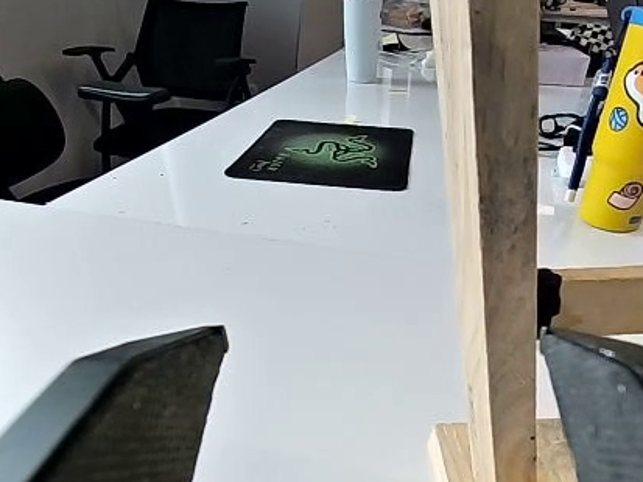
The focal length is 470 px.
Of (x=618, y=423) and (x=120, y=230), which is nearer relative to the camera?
(x=618, y=423)

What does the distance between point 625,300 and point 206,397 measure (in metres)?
0.141

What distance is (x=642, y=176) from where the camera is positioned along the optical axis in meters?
0.477

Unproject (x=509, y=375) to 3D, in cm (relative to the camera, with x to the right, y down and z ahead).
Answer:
(6.4, 4.6, 15.1)

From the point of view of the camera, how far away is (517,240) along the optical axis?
0.401 feet

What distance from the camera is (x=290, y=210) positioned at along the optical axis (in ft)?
1.877

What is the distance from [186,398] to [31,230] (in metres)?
0.515

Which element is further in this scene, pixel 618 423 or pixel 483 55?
pixel 483 55

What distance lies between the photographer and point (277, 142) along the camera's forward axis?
794mm

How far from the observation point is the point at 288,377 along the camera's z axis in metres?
0.321

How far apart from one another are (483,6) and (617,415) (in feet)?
0.291

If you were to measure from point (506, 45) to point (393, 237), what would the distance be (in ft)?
1.315

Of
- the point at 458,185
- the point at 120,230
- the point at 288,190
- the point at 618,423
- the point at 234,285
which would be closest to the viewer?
the point at 618,423

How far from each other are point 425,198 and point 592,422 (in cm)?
54.7

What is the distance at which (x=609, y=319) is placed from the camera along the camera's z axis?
6.03 inches

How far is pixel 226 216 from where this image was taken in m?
0.557

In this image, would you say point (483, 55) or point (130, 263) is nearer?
point (483, 55)

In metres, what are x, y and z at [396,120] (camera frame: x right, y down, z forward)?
(0.143, -0.223, 0.915)

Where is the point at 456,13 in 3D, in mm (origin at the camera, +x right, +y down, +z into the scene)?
(32, -52, 115)

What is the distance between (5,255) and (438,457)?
0.439 m

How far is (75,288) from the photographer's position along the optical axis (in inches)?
16.90

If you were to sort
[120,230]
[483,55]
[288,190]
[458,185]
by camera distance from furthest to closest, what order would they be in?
[288,190] → [120,230] → [458,185] → [483,55]

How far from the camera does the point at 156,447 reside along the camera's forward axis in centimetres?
7.2
